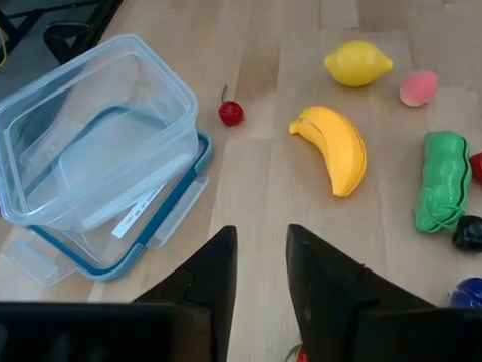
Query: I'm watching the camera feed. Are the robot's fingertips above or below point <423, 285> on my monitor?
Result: above
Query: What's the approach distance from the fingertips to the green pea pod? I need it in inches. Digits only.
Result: 4.5
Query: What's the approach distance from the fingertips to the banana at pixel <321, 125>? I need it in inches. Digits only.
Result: 7.3
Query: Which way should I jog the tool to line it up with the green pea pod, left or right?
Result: right
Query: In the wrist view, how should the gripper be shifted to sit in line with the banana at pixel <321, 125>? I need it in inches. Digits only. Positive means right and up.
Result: (+2.6, +0.3)
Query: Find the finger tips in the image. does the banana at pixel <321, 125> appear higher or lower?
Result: higher
